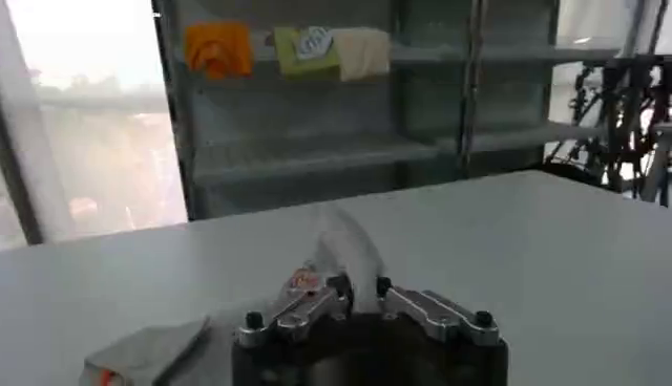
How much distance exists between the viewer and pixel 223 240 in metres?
0.515

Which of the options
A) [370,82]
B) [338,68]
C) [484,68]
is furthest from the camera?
[484,68]

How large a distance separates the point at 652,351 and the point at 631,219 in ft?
1.149

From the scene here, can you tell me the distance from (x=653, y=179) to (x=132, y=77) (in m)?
2.261

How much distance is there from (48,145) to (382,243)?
1.598m

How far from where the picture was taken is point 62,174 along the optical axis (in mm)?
1476

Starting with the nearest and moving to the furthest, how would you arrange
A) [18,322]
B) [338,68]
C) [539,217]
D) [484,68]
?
[18,322] < [539,217] < [338,68] < [484,68]

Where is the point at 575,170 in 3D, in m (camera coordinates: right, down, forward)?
(1.110, -0.126, 1.597)

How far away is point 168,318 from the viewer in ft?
1.162

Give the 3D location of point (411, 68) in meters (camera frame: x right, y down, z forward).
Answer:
(0.318, -0.555, 1.488)

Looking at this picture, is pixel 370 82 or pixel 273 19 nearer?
pixel 273 19

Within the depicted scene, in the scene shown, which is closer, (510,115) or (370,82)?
(370,82)

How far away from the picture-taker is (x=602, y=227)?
21.30 inches

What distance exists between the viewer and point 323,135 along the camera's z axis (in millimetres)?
1537

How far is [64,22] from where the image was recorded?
1320mm

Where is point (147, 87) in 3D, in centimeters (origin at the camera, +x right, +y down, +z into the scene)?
(-80.5, -46.7, 146.1)

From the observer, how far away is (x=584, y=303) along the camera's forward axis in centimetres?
36.5

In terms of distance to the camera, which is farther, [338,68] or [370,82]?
[370,82]

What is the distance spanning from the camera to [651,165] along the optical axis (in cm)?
149.7

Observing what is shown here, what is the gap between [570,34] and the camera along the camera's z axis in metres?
1.970

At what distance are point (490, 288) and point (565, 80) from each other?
2137 mm

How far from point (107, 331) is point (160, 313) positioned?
0.156ft

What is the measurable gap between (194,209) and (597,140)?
215.0 centimetres
